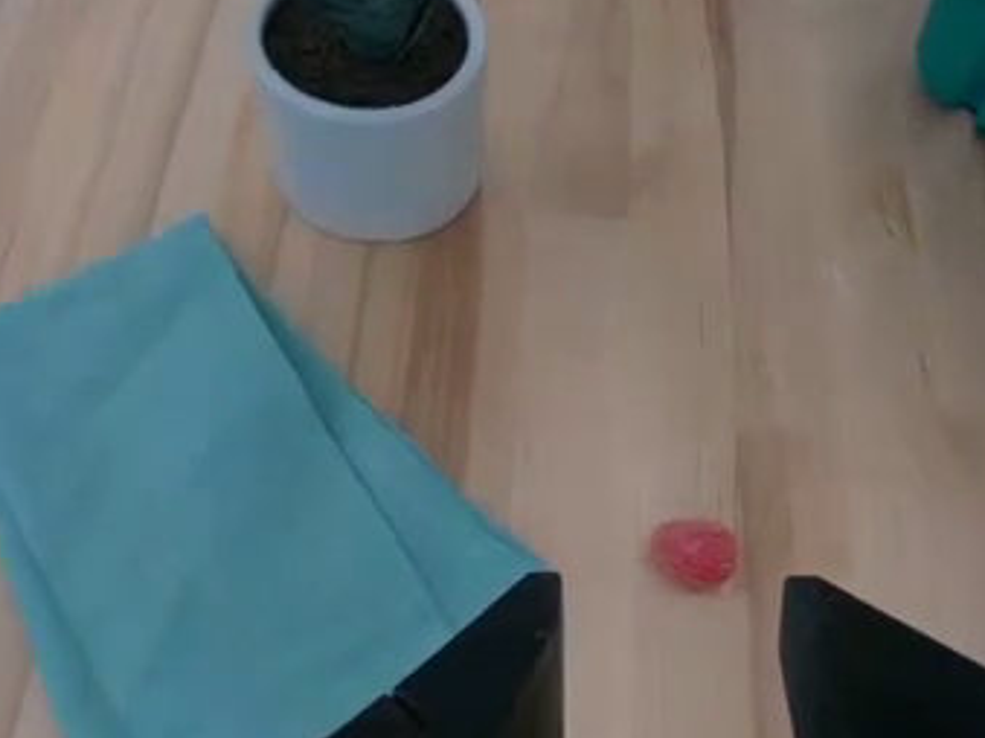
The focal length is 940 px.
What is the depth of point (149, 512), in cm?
33.9
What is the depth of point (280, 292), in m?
0.398
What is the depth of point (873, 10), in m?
0.524
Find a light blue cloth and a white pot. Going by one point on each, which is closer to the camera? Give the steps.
Light blue cloth: pixel (248, 553), depth ≈ 33.6 cm
White pot: pixel (379, 164), depth ≈ 37.1 cm
Compare the depths: 33.6 < 37.1
Closer: light blue cloth
